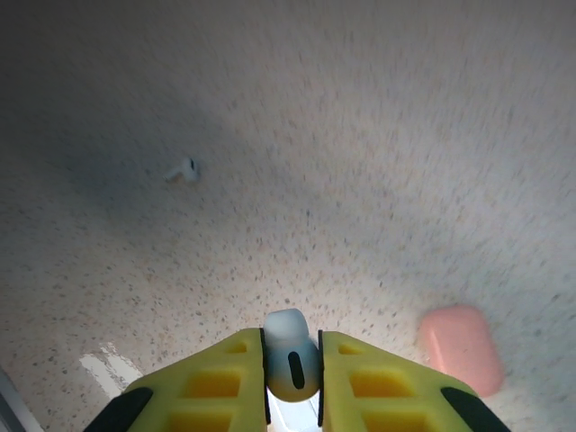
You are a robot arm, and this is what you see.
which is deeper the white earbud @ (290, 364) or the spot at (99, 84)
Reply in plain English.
Out of the white earbud @ (290, 364) and the spot at (99, 84), the one further from the camera is the spot at (99, 84).

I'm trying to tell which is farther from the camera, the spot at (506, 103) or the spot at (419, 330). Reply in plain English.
Checking the spot at (506, 103) against the spot at (419, 330), the farther from the camera turns out to be the spot at (506, 103).

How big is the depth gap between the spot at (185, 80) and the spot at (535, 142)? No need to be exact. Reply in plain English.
The spot at (185, 80) sits deeper in the scene than the spot at (535, 142), by 62 millimetres.

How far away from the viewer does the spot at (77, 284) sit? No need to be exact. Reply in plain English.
The spot at (77, 284) appears at a camera distance of 295 millimetres.

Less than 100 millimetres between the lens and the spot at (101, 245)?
no

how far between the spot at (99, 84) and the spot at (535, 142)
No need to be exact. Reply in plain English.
The real-world distance between the spot at (99, 84) and the spot at (535, 142) is approximately 429 millimetres.

